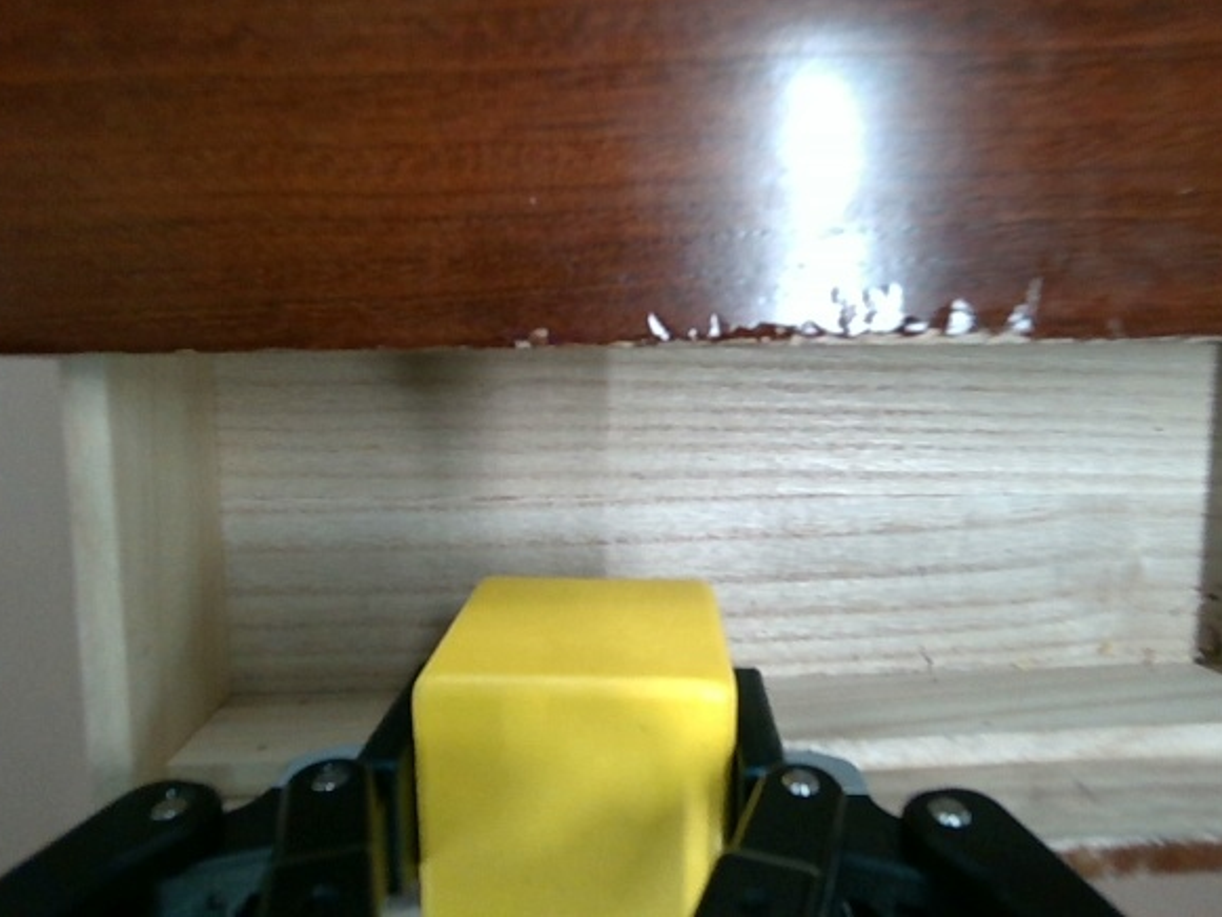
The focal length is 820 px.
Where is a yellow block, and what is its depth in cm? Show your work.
Pixel: (573, 701)
Endpoints: (417, 747), (732, 747)
Size in pixels = 732 - 417 = 315 px
Real size: about 4.9 cm
Depth = focal length * real size / size in pixels = 820 * 4.9 / 315 = 12.8 cm
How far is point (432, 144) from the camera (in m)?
0.146
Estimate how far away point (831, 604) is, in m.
0.246
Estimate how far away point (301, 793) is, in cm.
11.2
